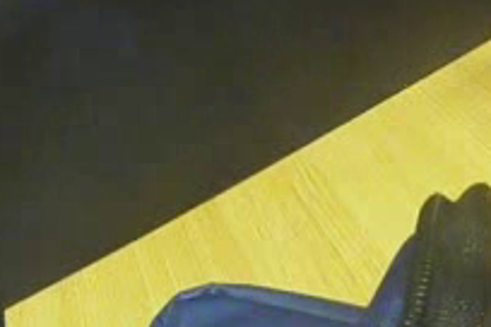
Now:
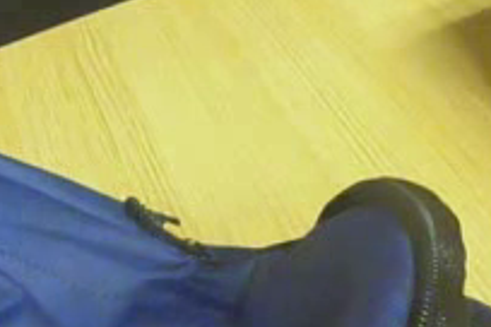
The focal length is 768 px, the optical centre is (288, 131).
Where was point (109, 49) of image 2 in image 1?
[334, 174]
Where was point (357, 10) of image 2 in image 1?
out of view
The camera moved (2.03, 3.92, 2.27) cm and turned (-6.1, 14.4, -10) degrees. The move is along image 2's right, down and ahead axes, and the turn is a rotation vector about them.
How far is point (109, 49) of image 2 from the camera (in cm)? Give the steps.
In image 1: (334, 174)
Lens distortion: too large to triangulate
Estimated depth ≈ 58.1 cm
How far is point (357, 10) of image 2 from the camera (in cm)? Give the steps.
In image 1: out of view, so can't triangulate
Estimated depth ≈ 58.5 cm
